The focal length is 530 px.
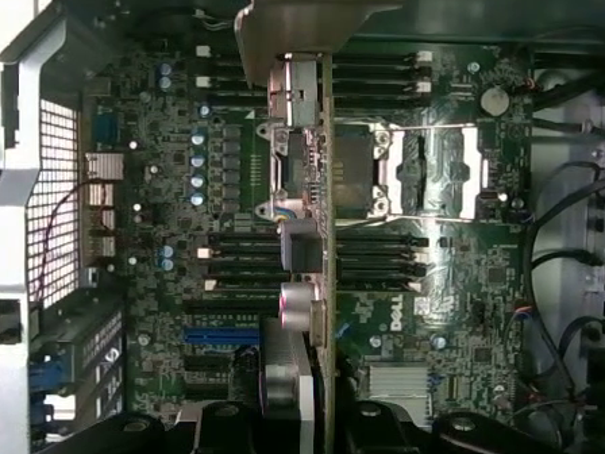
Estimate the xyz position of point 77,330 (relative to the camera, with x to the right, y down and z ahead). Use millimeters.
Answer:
(-122, 56, 282)

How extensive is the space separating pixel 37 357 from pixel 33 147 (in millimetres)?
107

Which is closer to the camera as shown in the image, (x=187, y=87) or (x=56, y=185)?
(x=56, y=185)

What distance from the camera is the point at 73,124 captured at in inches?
12.38

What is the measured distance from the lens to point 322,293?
13.0 centimetres

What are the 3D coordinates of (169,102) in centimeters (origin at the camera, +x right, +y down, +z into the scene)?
(-9.2, -8.6, 35.9)

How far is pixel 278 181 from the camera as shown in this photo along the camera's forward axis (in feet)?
1.20

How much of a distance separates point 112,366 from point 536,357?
0.30 m

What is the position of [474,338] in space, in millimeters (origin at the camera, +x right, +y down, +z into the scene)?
(123, 80, 393)

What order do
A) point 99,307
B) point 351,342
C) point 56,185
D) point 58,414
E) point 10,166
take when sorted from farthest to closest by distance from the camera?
point 351,342 → point 99,307 → point 56,185 → point 58,414 → point 10,166

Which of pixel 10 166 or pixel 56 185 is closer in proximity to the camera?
pixel 10 166

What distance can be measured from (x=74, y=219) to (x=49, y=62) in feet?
0.39

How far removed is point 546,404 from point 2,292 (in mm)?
358

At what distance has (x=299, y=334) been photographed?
0.14 m

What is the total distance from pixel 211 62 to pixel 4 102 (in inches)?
6.14

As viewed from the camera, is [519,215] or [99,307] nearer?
[99,307]

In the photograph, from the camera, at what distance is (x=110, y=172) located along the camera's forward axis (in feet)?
1.09

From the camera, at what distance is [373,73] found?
14.39 inches

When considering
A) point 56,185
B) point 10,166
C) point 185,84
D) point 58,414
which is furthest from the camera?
point 185,84

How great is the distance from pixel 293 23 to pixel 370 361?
317 millimetres

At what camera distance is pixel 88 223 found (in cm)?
34.1

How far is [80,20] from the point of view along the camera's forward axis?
0.793 ft

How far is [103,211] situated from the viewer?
34.7 centimetres
